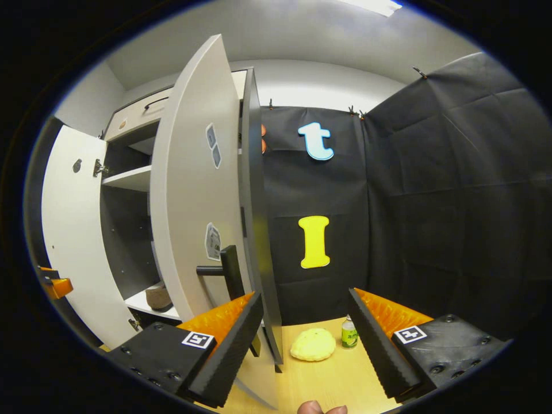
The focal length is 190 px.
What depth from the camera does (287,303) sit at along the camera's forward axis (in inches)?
36.32

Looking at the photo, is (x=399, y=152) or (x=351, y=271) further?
(x=351, y=271)

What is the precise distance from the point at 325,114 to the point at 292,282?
121.1cm

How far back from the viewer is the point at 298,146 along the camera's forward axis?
1016 millimetres

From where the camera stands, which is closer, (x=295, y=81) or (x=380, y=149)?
(x=380, y=149)

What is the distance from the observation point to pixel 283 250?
3.125ft

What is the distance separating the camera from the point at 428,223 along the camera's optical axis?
568mm

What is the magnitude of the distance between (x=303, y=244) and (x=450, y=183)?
79.4 cm

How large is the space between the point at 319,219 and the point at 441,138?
78.0 centimetres

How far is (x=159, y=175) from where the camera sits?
0.357ft

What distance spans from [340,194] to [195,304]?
1012mm

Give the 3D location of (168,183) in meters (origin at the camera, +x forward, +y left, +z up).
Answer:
(0.112, 0.075, 0.018)

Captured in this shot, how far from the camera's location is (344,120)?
3.489ft

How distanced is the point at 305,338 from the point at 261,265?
20.32 inches

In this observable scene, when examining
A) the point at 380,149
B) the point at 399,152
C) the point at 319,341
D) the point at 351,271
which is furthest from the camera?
the point at 351,271

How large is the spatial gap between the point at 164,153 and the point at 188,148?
0.121ft

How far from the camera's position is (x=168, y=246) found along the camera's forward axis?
0.107 meters

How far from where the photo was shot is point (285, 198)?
98.1cm

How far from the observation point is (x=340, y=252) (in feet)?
3.259

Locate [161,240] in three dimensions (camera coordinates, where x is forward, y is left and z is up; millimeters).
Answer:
(107, 79, -25)

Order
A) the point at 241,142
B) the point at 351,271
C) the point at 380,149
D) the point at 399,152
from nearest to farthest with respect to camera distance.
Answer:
the point at 241,142 → the point at 399,152 → the point at 380,149 → the point at 351,271

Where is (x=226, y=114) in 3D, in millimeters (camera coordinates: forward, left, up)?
(272, 89, 178)

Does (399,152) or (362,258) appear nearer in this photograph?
(399,152)
